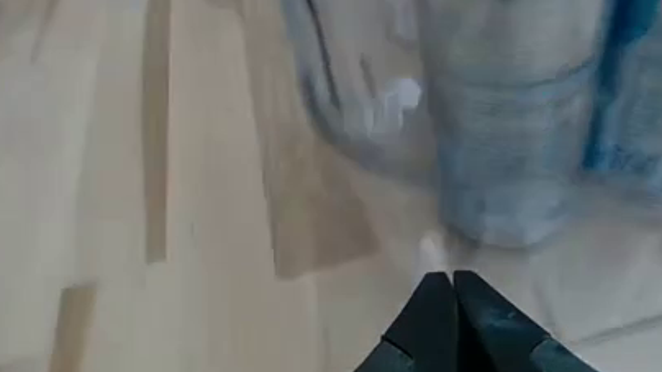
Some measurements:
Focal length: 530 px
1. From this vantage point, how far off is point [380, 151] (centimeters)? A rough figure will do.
Point [380, 151] sits about 24 centimeters away.
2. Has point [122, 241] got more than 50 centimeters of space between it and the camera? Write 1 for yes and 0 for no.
0
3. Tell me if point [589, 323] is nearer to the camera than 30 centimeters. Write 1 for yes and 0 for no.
1
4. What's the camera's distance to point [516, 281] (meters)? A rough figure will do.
Somewhere near 0.18 meters.
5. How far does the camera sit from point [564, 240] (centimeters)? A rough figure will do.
Approximately 19 centimeters.
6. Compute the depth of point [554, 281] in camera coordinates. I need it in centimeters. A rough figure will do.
Around 18 centimeters.
